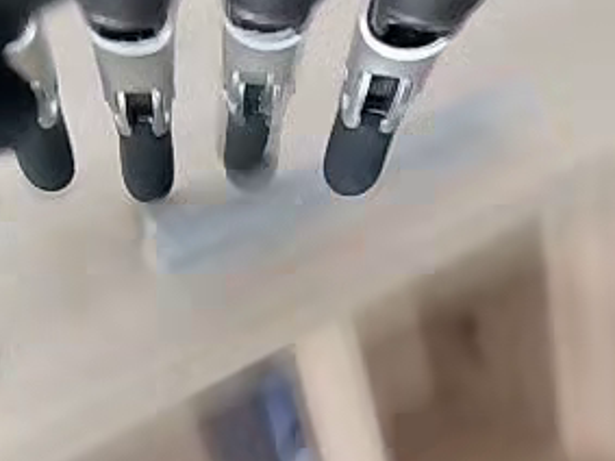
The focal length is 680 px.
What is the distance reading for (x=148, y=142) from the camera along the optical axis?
187 mm

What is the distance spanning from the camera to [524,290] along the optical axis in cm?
94.6

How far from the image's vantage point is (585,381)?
92.5cm

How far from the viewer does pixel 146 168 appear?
0.648 feet

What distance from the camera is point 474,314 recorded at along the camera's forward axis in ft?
3.330

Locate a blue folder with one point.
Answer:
[277,453]

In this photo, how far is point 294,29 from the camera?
0.162 metres

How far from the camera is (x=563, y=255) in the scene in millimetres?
895

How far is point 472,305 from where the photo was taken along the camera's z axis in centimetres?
101.4
